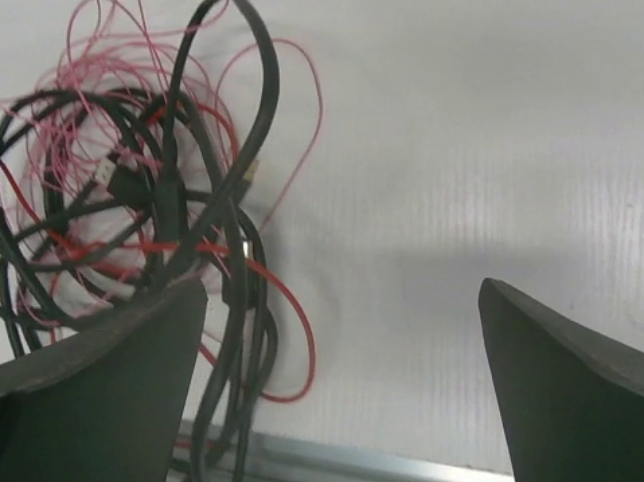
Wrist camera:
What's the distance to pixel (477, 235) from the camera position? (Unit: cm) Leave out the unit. 26.3
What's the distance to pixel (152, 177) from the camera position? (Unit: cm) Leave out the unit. 31.0
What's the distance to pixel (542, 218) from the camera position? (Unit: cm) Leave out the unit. 25.1
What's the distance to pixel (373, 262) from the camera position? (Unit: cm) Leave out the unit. 28.4
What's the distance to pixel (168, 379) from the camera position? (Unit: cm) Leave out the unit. 12.2
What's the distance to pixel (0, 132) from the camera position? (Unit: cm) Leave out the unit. 34.7
